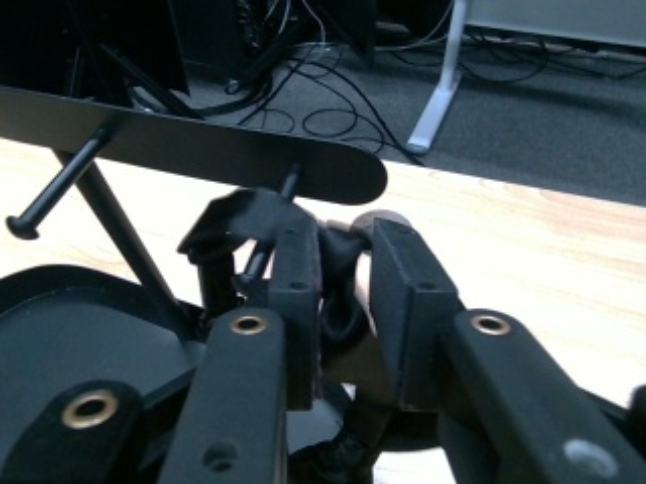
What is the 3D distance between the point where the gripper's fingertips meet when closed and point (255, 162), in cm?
3.9

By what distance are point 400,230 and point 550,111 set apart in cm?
163.8

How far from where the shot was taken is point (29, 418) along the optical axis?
0.860 ft

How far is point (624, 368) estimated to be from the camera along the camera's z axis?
26.7cm

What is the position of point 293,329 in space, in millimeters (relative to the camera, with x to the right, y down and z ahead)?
(-5, 15, 77)

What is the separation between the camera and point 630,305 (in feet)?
0.96

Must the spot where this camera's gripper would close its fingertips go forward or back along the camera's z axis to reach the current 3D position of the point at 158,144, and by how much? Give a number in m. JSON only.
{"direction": "forward", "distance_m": 0.023}

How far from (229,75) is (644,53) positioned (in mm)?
1506

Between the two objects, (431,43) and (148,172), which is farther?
(431,43)

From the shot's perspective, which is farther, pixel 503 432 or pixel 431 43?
pixel 431 43

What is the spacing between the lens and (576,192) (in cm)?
125.0

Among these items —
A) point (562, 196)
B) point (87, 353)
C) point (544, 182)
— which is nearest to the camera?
point (87, 353)

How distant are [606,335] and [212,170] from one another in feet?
0.89

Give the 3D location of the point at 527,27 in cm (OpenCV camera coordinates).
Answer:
(62.8, -66.1, 136.0)

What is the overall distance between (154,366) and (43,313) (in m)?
0.10

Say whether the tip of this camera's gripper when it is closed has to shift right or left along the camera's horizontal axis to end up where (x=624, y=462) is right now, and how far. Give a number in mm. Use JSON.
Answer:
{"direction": "right", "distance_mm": 26}

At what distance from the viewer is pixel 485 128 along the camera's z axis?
1.45 m

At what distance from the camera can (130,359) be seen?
28.3 cm

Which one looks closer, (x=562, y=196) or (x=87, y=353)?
(x=87, y=353)

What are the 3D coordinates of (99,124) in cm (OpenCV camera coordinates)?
(-7.1, -3.7, 13.6)

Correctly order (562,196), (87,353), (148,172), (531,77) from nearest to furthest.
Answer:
(87,353)
(562,196)
(148,172)
(531,77)

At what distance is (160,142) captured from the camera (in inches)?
5.28

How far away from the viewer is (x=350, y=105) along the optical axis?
157.1 centimetres

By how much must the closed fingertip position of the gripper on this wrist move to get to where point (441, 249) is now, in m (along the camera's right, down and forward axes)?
(0.083, -0.001, 0.220)

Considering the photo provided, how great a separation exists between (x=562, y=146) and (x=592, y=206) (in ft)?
3.89

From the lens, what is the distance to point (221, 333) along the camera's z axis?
0.224ft

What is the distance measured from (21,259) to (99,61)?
1.24 metres
